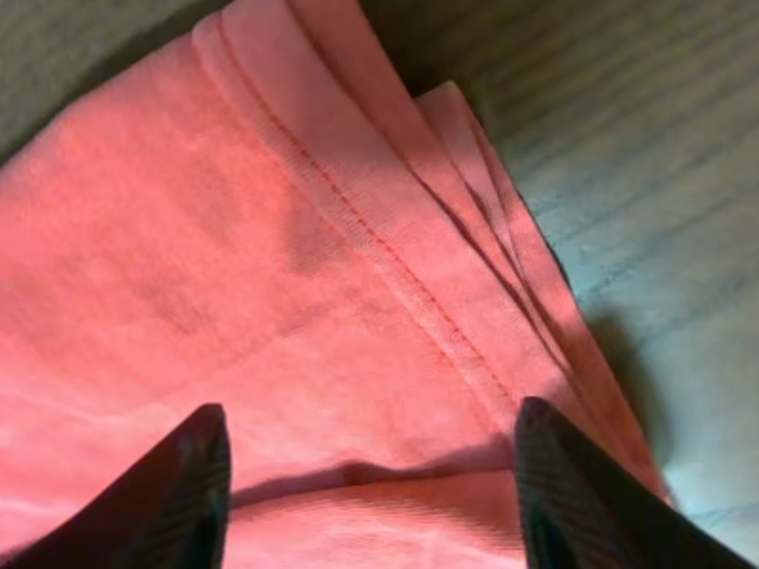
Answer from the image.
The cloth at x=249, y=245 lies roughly five centimetres from the fingertips.
